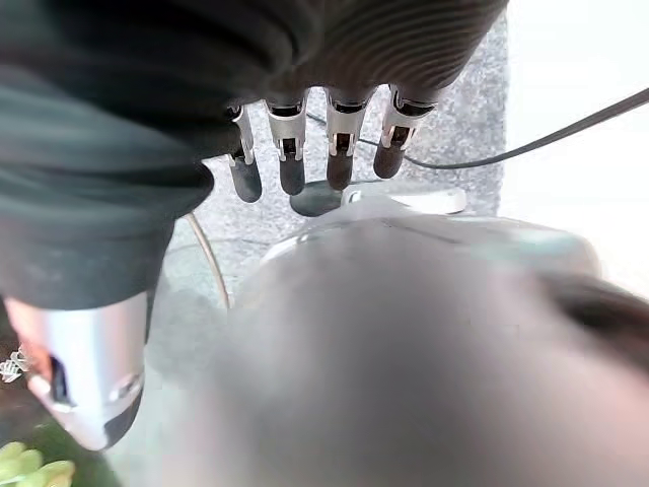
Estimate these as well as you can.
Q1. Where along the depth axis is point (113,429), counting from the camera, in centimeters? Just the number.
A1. 6.7

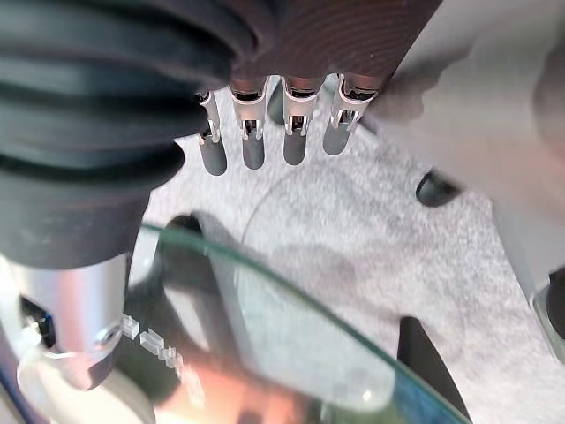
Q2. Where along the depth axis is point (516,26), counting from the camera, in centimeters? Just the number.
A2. 7.8

